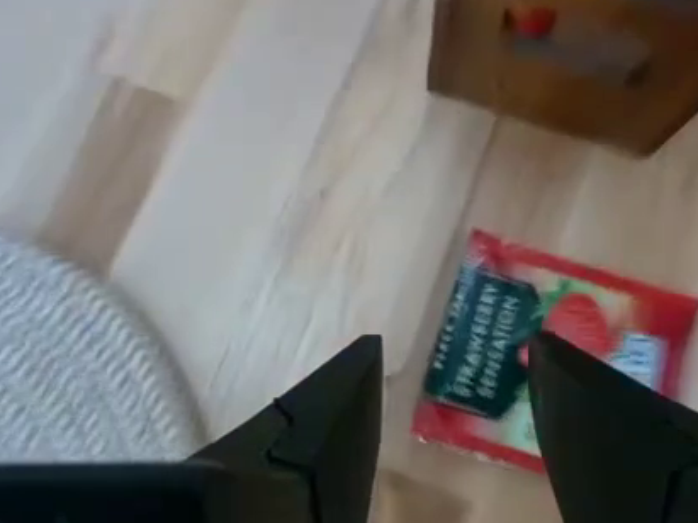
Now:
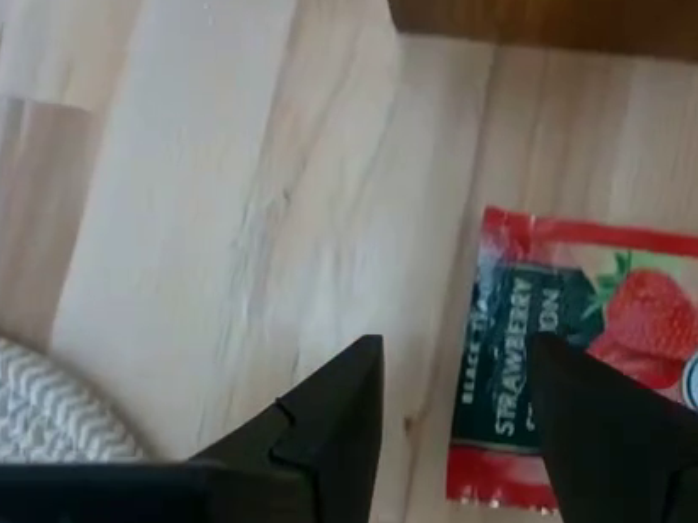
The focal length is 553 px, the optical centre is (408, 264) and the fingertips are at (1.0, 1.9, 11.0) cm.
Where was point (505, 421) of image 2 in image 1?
[463, 386]
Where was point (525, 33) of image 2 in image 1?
[519, 112]
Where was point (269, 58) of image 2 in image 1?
[326, 90]
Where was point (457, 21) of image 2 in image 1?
[474, 93]
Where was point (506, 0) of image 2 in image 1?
[511, 87]
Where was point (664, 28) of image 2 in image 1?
[615, 129]
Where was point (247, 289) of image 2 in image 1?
[278, 260]
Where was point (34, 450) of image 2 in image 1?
[84, 355]
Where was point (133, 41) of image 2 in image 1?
[222, 55]
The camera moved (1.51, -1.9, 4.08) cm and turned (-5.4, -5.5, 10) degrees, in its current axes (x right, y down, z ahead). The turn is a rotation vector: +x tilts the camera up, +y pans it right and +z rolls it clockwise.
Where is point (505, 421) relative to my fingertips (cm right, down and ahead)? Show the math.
Same point in image 1: (463, 386)
Lens distortion: small
Without the rotation = (463, 386) rotated by (5.4, 5.5, -10) degrees = (532, 318)
Parallax in y = 318 - 421 = -103 px
Pixels from centre = 318 - 264 = 54 px
Depth = (focal length · move down - pixels from centre · move ahead) / parallax = (553 · (-1.9) - 54 · 4.08) / (-103) = (-1050.7 - 220.32) / (-103) = -1271.02 / (-103) = 12.3 cm
Right of the camera = (x - centre x) · depth / focal length = (505 - 408) · 12.3 / 553 = 2.2 cm
Down from the camera = (y - centre y) · depth / focal length = (421 - 264) · 12.3 / 553 = 3.5 cm
Offset = (right, down, depth) - fingertips = (2.2, 3.5, 12.3) - (1.0, 1.9, 11.0) = (1.2, 1.6, 1.3) cm
Between the fingers? no
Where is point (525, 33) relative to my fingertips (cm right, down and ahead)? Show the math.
Same point in image 1: (519, 112)
Lens distortion: small
Without the rotation = (519, 112) rotated by (5.4, 5.5, -10) degrees = (545, 27)
Parallax in x = 545 - 525 = 20 px
Pixels from centre = 545 - 408 = 137 px
Depth = (focal length · move right - pixels from centre · move ahead) / parallax = (553 · 1.51 - 137 · 4.08) / 20 = (835.03 - 558.96) / 20 = 276.07 / 20 = 13.8 cm
Right of the camera = (x - centre x) · depth / focal length = (525 - 408) · 13.8 / 553 = 2.9 cm
Down from the camera = (y - centre y) · depth / focal length = (33 - 264) · 13.8 / 553 = -5.8 cm
Offset = (right, down, depth) - fingertips = (2.9, -5.8, 13.8) - (1.0, 1.9, 11.0) = (1.9, -7.7, 2.8) cm
Between the fingers? no
